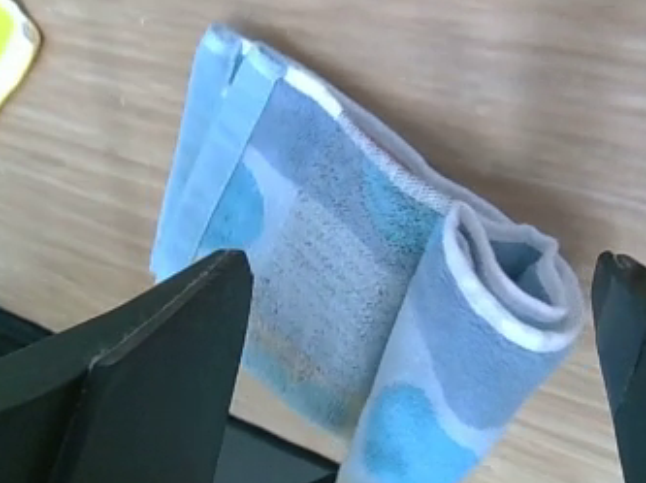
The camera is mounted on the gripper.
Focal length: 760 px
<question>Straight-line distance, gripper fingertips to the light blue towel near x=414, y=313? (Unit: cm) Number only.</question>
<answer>9.2</answer>
